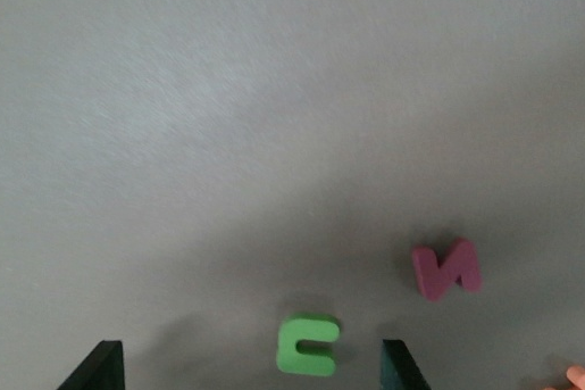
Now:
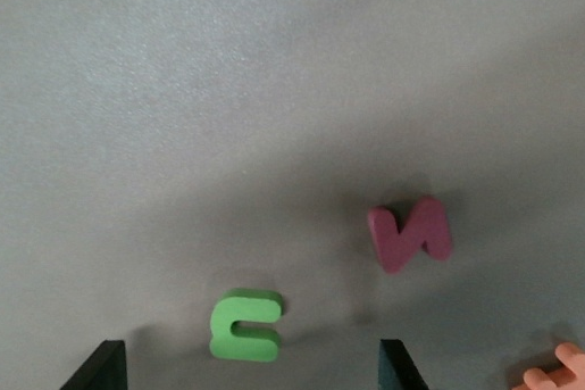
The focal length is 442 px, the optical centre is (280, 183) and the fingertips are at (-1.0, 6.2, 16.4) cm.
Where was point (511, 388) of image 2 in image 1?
out of view
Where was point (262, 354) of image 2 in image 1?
[322, 369]
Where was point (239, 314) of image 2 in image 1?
[303, 334]
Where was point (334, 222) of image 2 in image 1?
[383, 257]
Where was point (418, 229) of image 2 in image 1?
[455, 265]
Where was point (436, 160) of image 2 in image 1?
[468, 209]
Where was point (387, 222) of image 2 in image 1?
[430, 258]
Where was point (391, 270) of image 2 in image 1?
[431, 299]
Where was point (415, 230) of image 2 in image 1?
[452, 266]
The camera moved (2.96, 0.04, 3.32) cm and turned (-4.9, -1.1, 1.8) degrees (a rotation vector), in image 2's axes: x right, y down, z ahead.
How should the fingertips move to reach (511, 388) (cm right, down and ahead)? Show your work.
In image 1: out of view, so can't triangulate
Depth by eye: about 16.2 cm
Right of the camera: about 8.6 cm
Down from the camera: about 7.6 cm
From the fingertips = (right, down, depth) - fingertips = (8.6, 7.6, 16.2) - (-1.0, 6.2, 16.4) = (9.6, 1.4, -0.2) cm
Between the fingers? no
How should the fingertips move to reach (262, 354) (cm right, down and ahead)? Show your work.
In image 1: (322, 369)
Lens distortion: small
Without the rotation = (322, 369) rotated by (4.9, 1.1, -1.8) degrees = (334, 325)
Disparity in x = 334 - 262 = 72 px
Pixels from centre = 334 - 280 = 54 px
Depth = (focal length * move right - pixels from centre * move ahead) / disparity = (442 * 2.96 - 54 * 3.32) / 72 = (1308.32 - 179.28) / 72 = 1129.04 / 72 = 15.7 cm
Right of the camera = (x - centre x) * depth / focal length = (262 - 280) * 15.7 / 442 = -0.6 cm
Down from the camera = (y - centre y) * depth / focal length = (354 - 183) * 15.7 / 442 = 6.1 cm
From the fingertips = (right, down, depth) - fingertips = (-0.6, 6.1, 15.7) - (-1.0, 6.2, 16.4) = (0.4, -0.1, -0.7) cm
Between the fingers? yes
